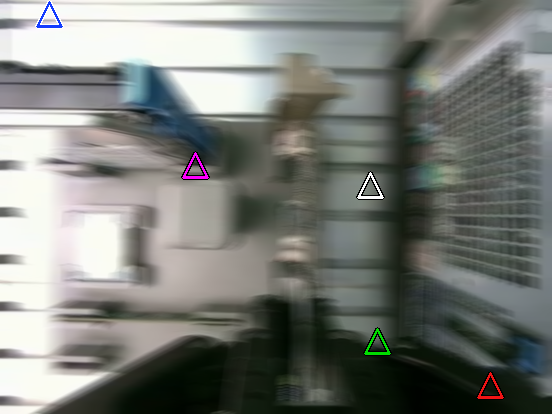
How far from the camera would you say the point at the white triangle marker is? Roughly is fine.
0.28 m

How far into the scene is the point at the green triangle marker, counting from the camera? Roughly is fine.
0.28 m

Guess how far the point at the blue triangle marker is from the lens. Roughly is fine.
0.29 m

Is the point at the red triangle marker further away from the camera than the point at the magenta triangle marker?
no

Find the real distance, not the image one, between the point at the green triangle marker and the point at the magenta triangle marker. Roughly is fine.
0.20 m

